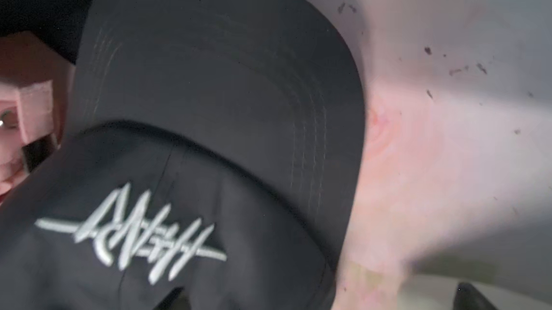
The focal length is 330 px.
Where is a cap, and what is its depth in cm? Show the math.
Position in the image: (191, 191)
Opposite edges: (39, 165), (346, 227)
Size in pixels = sqrt((346 - 39)^2 + (227 - 165)^2) = 313 px
True size ≈ 15.1 cm
Depth = focal length * true size / size in pixels = 330 * 15.1 / 313 = 15.9 cm
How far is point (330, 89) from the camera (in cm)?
15.0
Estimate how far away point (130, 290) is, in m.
0.139
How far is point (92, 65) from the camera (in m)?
0.156
